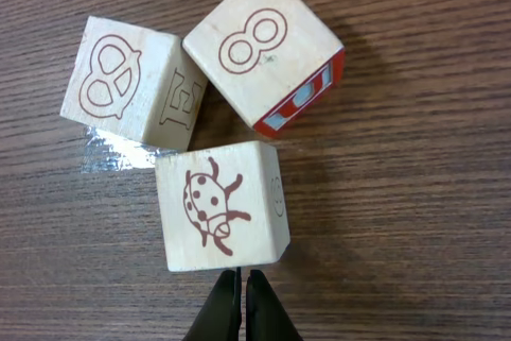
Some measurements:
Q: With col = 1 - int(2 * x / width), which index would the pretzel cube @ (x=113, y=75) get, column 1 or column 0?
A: column 1
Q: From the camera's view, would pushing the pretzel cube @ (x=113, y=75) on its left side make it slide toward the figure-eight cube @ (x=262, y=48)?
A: yes
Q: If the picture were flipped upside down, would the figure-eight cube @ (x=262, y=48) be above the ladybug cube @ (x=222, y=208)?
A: no
